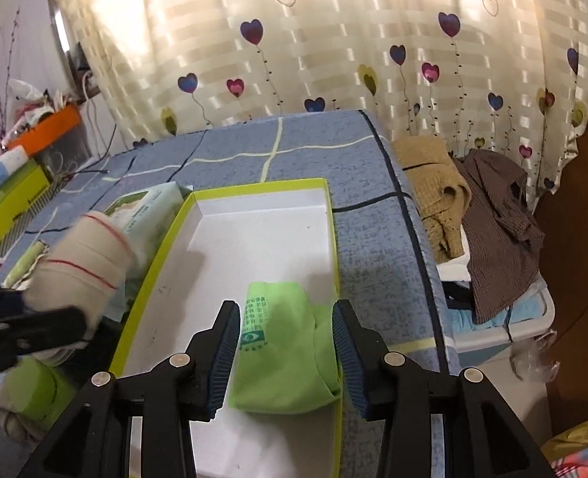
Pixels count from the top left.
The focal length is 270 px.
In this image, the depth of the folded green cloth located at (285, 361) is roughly 0.16 metres.
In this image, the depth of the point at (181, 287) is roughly 0.23 metres.
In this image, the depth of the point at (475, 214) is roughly 0.51 metres.
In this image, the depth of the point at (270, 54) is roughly 0.51 metres.
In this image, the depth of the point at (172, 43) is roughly 0.44 metres.
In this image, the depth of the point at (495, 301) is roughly 0.45 metres.
